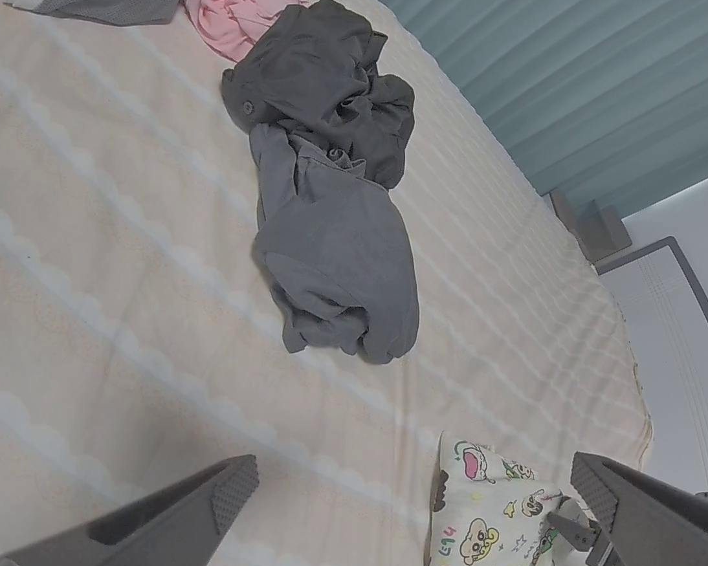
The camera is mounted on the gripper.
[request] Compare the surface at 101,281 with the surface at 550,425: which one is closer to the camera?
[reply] the surface at 101,281
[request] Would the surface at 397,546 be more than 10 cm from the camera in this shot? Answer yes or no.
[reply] yes
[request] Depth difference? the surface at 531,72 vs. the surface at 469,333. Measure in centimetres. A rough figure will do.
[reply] around 73 cm
